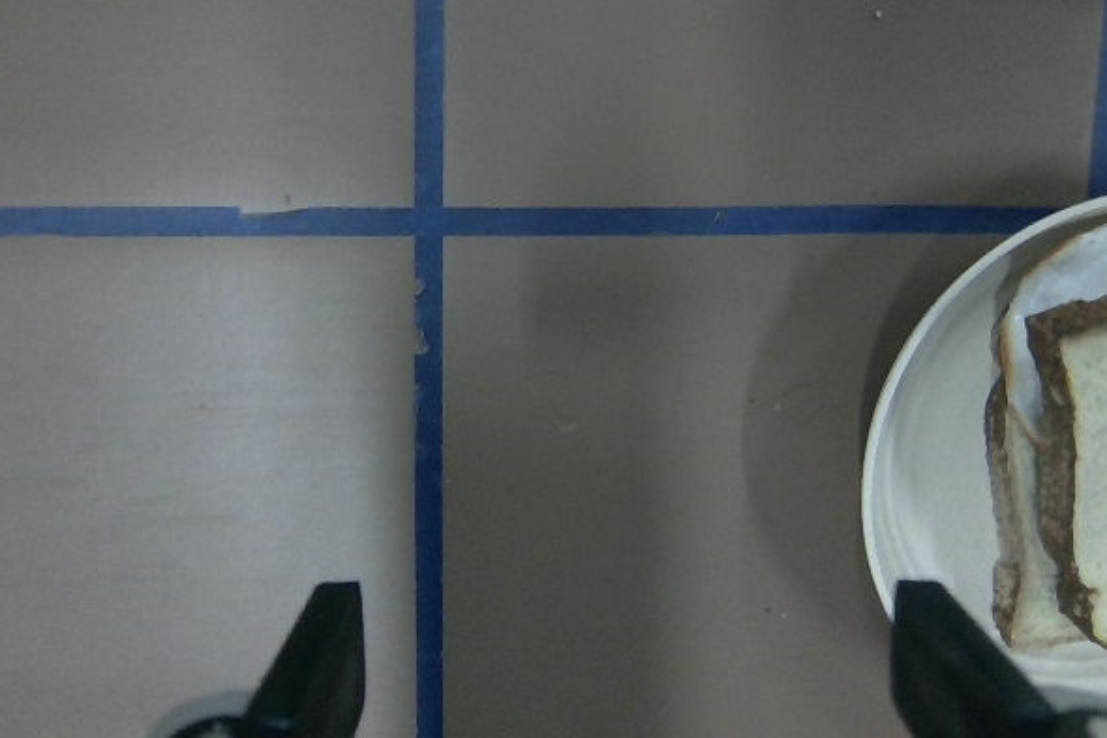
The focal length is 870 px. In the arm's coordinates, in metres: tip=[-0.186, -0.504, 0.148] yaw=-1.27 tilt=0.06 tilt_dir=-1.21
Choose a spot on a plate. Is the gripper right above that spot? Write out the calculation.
Plate: pixel (925, 483)
Going straight down, the gripper lands at: (563, 404)
Offset right in the image ≈ 0.132 m
Offset up in the image ≈ -0.033 m
Image right, in the arm's axes = (cos(yaw), sin(yaw)) = (cos(-1.27), sin(-1.27)) = (0.296, -0.955)
Image up, in the arm's axes = (-sin(yaw), cos(yaw)) = (0.955, 0.296)
Move = offset right × image right + offset up × image up = 0.132 × (0.296, -0.955) + (-0.033) × (0.955, 0.296) = (0.008, -0.136) m
New position = tip + move = (-0.186, -0.504) + (0.008, -0.136) = (-0.178, -0.640) m
Length of the move = √(0.008² + (-0.136)²) = 0.136 m
Lined up (within 0.02 m)? 0.136 ≥ 0.02, so no
